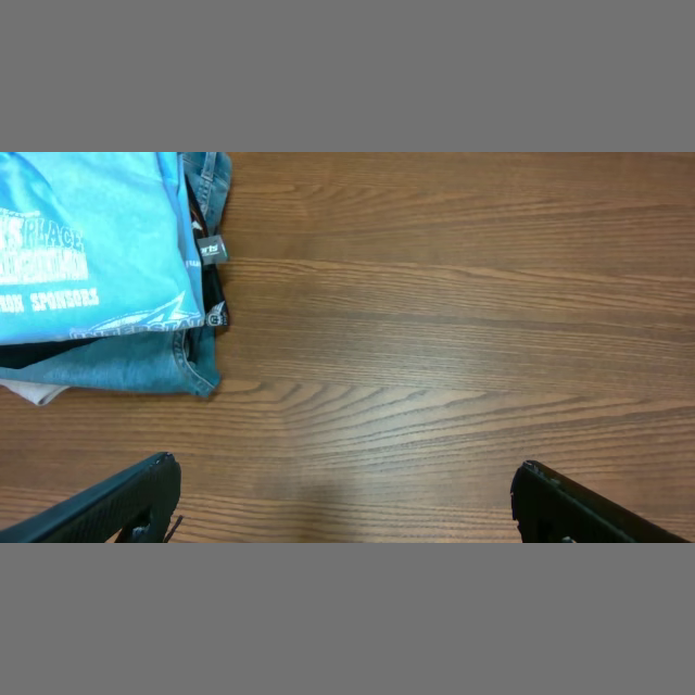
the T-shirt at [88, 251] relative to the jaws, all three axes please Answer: left 20.6 cm; up 2.0 cm; forward 21.0 cm
